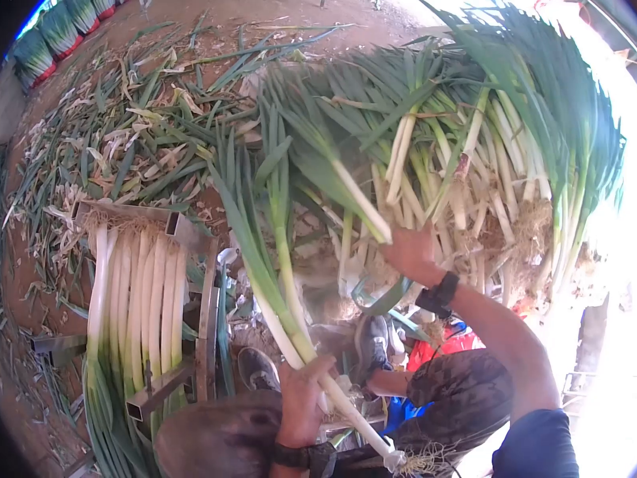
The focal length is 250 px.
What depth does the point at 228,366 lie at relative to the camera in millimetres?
613

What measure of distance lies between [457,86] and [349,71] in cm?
42.1

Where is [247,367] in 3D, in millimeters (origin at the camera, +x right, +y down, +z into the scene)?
(-202, 356, 595)

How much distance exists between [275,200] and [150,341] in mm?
426

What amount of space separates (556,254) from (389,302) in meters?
0.452

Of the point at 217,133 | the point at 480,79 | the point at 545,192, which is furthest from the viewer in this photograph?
the point at 217,133

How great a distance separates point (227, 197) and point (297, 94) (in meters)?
0.533

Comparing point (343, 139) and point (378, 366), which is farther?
point (343, 139)

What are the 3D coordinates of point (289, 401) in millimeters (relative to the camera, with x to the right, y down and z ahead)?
(-42, 221, 279)

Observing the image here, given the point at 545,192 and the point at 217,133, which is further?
the point at 217,133

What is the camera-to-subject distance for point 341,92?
75.4 centimetres

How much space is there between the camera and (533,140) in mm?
365

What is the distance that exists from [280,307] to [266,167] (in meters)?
0.348

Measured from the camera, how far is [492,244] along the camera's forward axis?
47.2 cm

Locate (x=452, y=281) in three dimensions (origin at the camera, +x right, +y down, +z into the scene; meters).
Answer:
(0.205, 0.065, 0.331)

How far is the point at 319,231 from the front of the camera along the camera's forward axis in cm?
74.3

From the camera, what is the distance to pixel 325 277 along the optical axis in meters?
0.692

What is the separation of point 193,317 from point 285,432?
0.481 m

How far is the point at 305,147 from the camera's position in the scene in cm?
67.8

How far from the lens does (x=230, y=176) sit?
1.974 ft

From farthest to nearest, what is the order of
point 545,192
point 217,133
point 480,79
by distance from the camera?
point 217,133 > point 480,79 > point 545,192

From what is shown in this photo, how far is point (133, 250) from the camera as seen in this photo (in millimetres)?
440

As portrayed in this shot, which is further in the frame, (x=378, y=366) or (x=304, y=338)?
(x=378, y=366)
